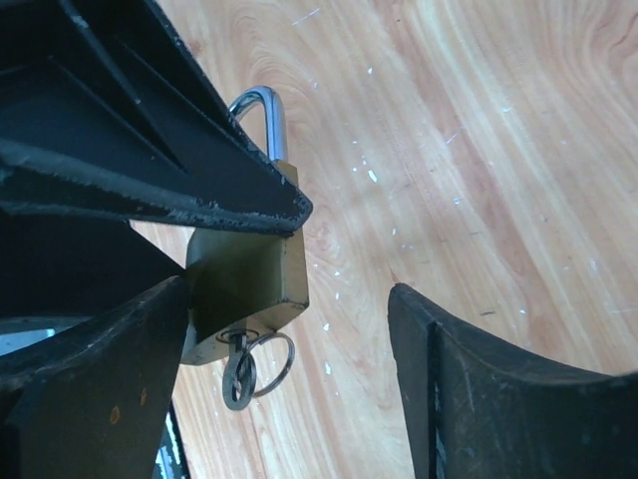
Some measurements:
Query: From this vantage point, how far off is pixel [440, 340] (cm)? A rough figure will do. Just the number.
Result: 9
Query: Not the pixel distance, the real one: how far is pixel [119, 315] from pixel [490, 104] (cm)? A rough figure will do. Just the number.
Result: 23
Query: Give me the range from the camera to pixel [324, 333]. (in cm) A rough figure will do. Just the number.
Result: 28
Query: Give me the depth of pixel [490, 104]. (in cm) A rough figure will do. Just the number.
Result: 25
Query: Can you tell how far pixel [532, 57] is from the camera (cm)? A rough figure will do. Just the number.
Result: 24
Query: Is pixel [336, 166] nearer to the camera than pixel [119, 315], or the other way round?
Result: pixel [119, 315]
Query: Pixel [513, 129] is how far from the camera (cm)? A rough figure will do. Just the number.
Result: 24
